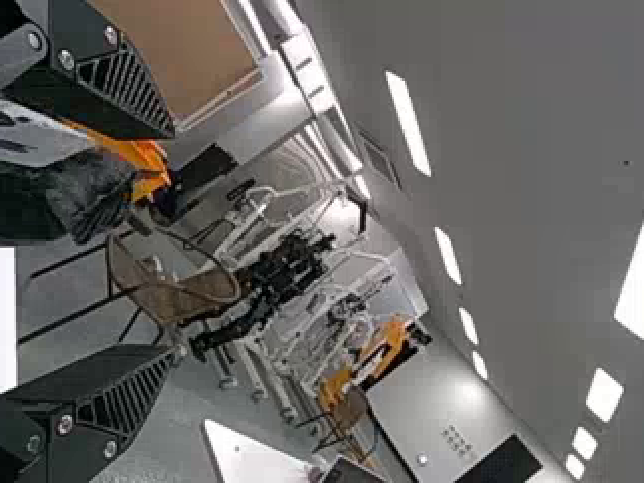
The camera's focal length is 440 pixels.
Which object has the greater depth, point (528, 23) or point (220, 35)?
Point (220, 35) is the more distant one.

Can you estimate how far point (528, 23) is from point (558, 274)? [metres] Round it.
My estimate is 2.2 meters.

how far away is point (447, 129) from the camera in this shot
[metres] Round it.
About 3.7 meters.

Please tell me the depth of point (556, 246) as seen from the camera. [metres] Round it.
Point (556, 246) sits about 3.4 meters away.

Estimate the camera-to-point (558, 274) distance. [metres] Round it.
Roughly 3.6 meters from the viewpoint.

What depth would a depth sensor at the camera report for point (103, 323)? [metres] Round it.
Depth: 2.5 meters.

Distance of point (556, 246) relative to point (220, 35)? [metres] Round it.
Estimated: 3.2 meters.

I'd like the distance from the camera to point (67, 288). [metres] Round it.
I'd say 2.4 meters.

